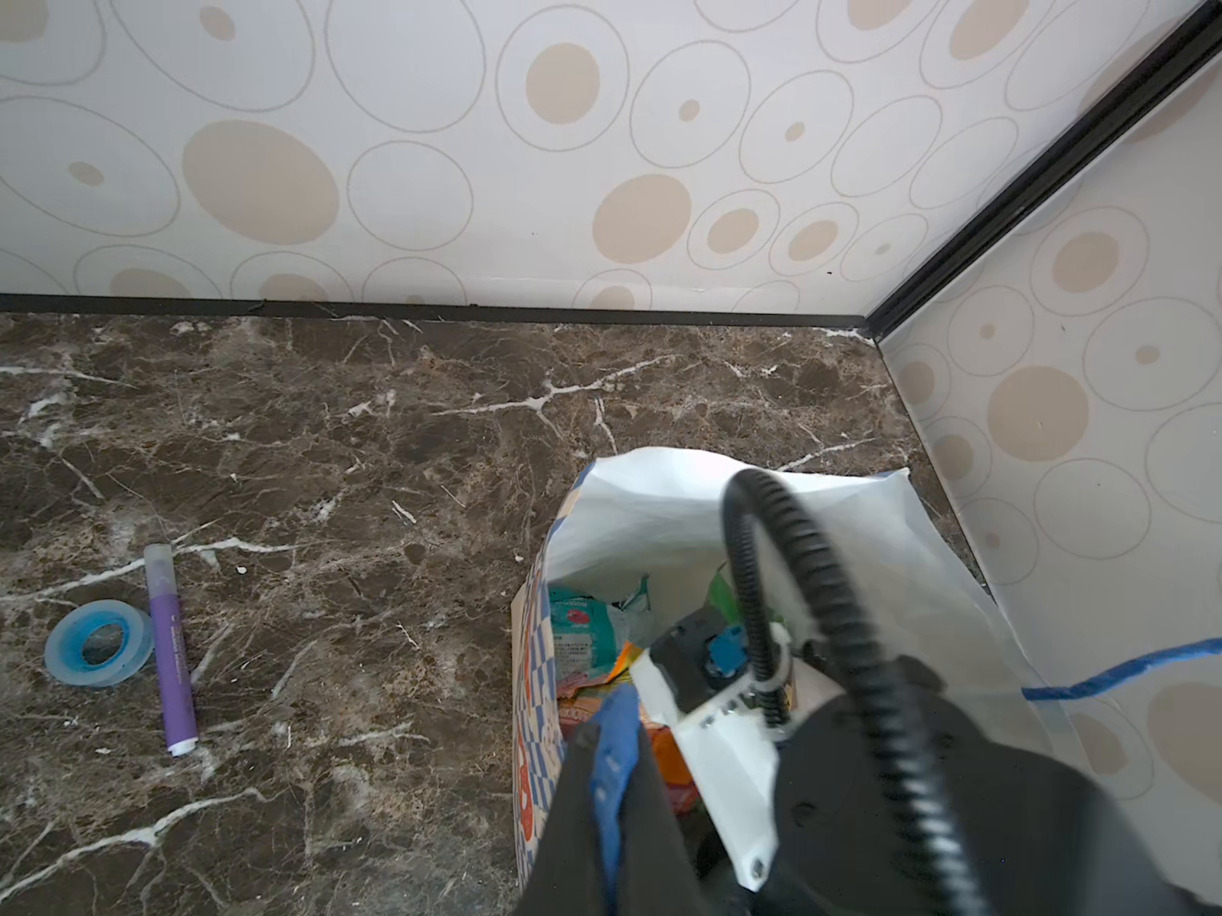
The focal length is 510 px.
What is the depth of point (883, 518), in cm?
25.0
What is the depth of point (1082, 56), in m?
0.468
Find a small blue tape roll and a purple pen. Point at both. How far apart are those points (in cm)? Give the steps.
Small blue tape roll: at (102, 614), depth ≈ 33.8 cm
Purple pen: at (178, 719), depth ≈ 32.9 cm
Offset in the image plane ≈ 8.4 cm
Depth offset = 33.8 - 32.9 = 0.9 cm
Distance = √(offset in the image plane² + depth offset²) = √(8.4² + 0.9²) = 8.4 cm
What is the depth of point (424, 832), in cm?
35.3
